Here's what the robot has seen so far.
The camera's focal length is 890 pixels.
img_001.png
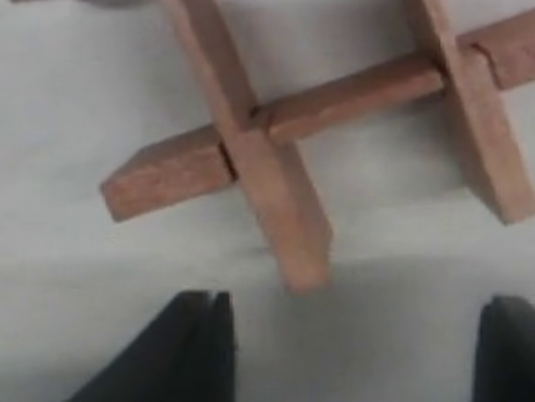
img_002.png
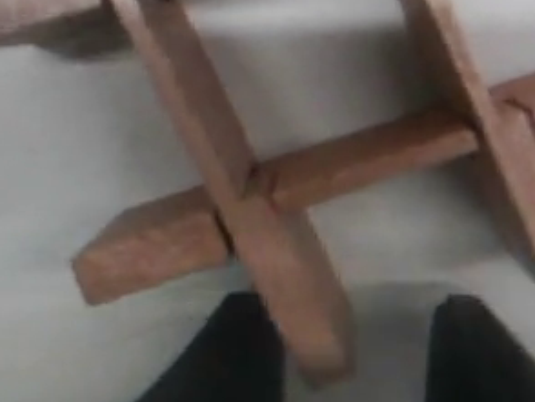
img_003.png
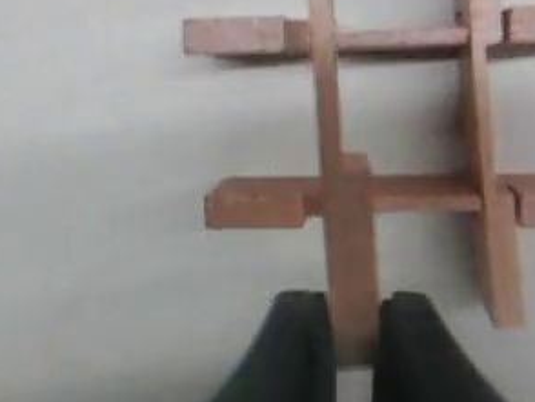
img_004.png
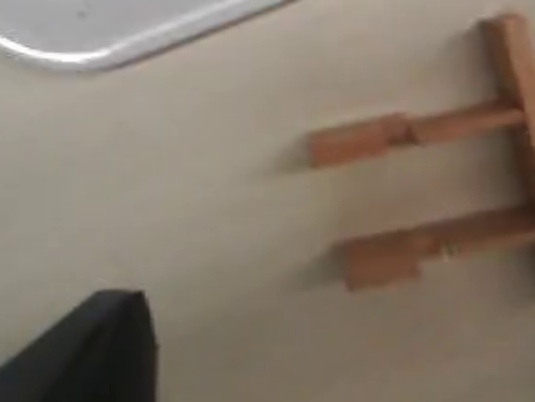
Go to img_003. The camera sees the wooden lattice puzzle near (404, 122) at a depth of 7.0 inches.
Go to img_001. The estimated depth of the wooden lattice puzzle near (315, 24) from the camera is 5.5 inches.
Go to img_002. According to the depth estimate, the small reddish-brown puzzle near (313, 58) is 4.8 inches from the camera.
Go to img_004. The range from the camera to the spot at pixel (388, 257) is 8.4 inches.
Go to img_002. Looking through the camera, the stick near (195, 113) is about 4.0 inches away.
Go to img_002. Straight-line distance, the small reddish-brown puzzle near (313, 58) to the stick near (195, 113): 1.1 inches.
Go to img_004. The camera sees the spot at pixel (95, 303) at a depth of 4.5 inches.
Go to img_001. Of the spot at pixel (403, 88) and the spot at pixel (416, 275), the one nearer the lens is the spot at pixel (403, 88).
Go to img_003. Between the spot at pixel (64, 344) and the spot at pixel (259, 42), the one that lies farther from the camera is the spot at pixel (64, 344).
